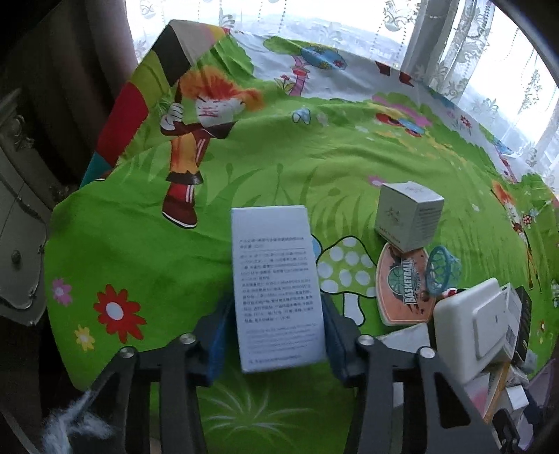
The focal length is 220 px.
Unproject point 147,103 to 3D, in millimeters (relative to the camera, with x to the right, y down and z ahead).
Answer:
(-122, -133, 148)

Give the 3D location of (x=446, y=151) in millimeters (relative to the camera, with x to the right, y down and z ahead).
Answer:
(311, -165, 274)

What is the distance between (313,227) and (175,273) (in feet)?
0.35

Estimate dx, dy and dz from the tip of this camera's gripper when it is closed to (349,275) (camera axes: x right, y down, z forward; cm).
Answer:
(5.3, -1.0, 1.7)

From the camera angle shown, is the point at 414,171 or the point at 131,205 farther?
the point at 414,171

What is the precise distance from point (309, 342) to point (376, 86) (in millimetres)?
485

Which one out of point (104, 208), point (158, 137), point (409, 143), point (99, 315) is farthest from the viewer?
point (409, 143)

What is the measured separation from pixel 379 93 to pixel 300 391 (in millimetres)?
499

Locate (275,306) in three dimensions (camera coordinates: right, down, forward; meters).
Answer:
(0.000, 0.030, 0.097)

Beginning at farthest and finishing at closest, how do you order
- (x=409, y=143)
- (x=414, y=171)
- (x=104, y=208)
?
(x=409, y=143) → (x=414, y=171) → (x=104, y=208)

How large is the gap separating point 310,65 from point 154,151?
14.03 inches

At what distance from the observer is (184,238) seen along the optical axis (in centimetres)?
13.3

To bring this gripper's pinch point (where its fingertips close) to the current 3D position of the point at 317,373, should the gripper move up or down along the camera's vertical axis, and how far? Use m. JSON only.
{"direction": "down", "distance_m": 0.047}

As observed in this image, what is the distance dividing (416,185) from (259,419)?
0.657ft

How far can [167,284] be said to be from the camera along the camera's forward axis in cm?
11.5

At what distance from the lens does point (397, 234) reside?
0.14m

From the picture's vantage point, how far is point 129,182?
0.12m

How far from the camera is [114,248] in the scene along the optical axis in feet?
0.34

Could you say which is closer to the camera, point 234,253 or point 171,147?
point 234,253

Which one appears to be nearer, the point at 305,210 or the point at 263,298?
the point at 263,298

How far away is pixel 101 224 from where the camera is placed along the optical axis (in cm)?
10.5

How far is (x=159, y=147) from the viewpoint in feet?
0.49

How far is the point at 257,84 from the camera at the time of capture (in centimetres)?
25.6

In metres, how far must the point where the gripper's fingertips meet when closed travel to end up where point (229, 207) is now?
0.08

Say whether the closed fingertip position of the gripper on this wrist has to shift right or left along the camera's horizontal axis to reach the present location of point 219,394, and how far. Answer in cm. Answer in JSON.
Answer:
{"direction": "left", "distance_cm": 3.1}

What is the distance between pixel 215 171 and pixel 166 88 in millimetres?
119

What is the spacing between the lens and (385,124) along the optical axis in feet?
0.90
